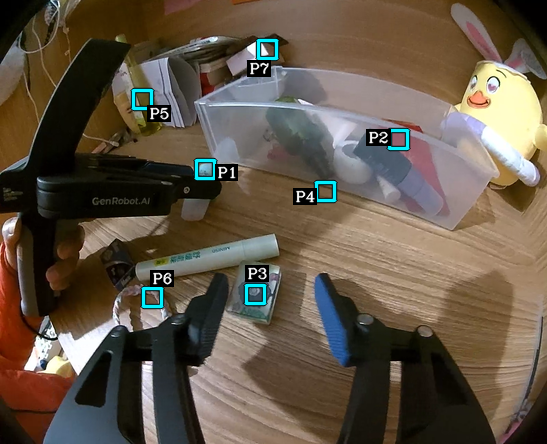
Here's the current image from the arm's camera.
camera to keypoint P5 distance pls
The camera is 0.275 m from keypoint P5.
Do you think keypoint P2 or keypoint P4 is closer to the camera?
Keypoint P2 is the nearer one.
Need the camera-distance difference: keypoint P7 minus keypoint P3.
0.121 m behind.
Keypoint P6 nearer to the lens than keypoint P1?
Yes.
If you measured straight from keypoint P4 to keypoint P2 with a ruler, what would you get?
It comes to 0.082 m.
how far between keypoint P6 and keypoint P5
I get 0.343 m.
